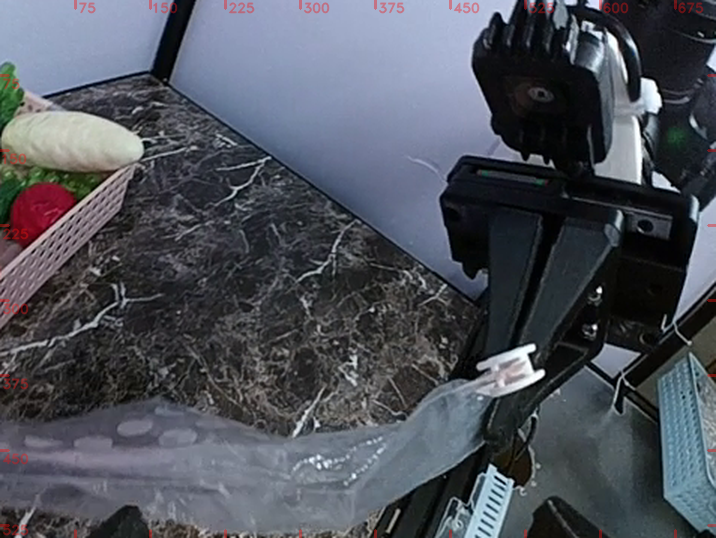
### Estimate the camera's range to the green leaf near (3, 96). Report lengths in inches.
Roughly 19.1 inches

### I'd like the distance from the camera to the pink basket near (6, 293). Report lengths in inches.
Roughly 14.4 inches

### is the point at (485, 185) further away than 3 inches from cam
Yes

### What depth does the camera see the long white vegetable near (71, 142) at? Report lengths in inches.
Roughly 18.1 inches

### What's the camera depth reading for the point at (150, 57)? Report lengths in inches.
Roughly 33.8 inches

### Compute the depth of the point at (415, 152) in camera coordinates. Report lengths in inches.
Roughly 31.0 inches

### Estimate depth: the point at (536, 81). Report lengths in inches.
Roughly 4.9 inches

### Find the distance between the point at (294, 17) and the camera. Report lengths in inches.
Roughly 30.2 inches

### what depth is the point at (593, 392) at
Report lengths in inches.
Roughly 29.5 inches

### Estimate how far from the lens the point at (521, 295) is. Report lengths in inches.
Roughly 6.5 inches

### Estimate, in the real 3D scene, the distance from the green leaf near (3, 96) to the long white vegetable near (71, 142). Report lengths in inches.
Roughly 5.8 inches

